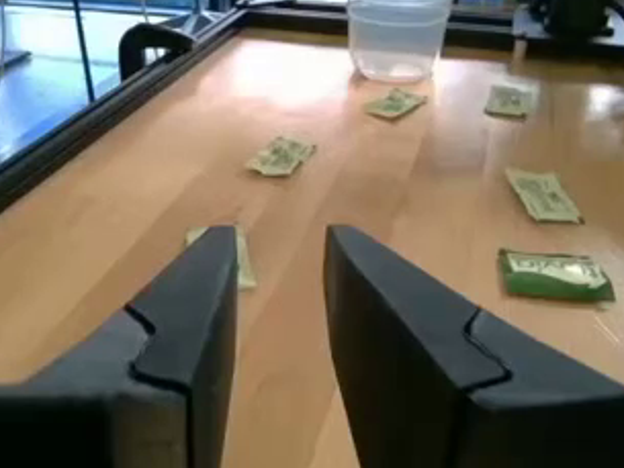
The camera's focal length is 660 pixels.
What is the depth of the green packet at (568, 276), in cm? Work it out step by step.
Real size ~ 5.3 cm
Edges: (504, 272), (608, 280)
Apparent size = sqrt((608 - 504)**2 + (280 - 272)**2) = 104 px
Distance = focal length * real size / apparent size = 660 * 5.3 / 104 = 33.6 cm
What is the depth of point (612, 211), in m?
0.418
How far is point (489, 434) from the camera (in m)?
0.060
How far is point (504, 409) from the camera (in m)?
0.058
